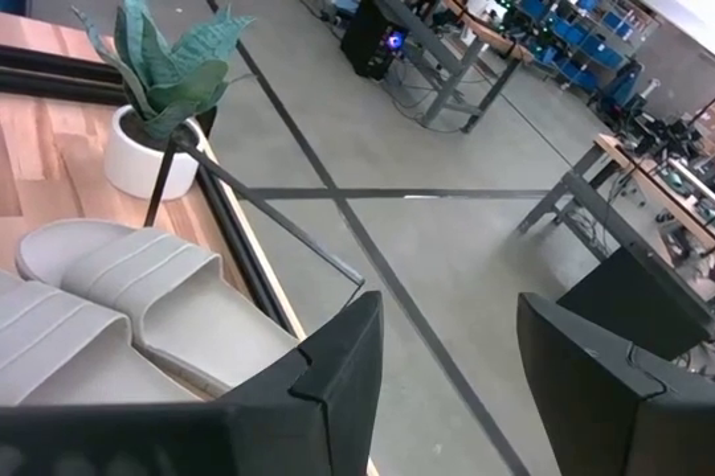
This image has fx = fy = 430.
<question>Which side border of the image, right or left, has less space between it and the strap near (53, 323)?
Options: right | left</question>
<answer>left</answer>
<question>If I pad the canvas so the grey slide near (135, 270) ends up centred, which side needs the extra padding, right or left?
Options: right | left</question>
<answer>left</answer>
